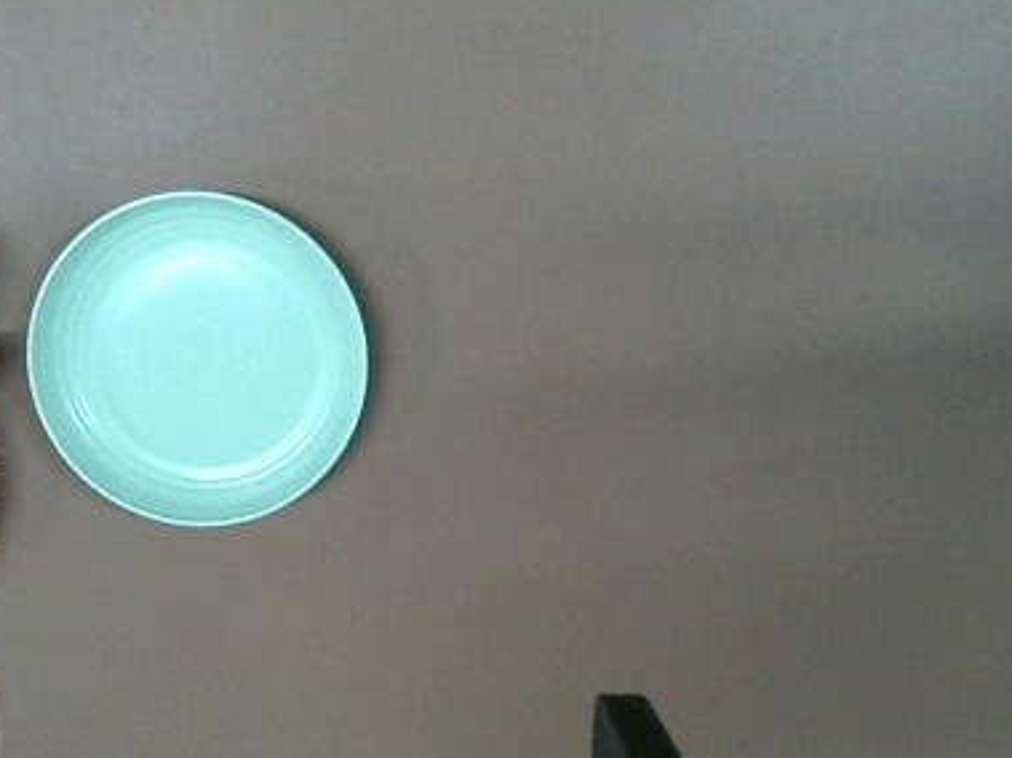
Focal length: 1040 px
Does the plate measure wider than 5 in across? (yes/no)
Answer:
yes
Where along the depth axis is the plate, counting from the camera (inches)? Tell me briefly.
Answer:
The camera depth at the plate is 24.4 in.
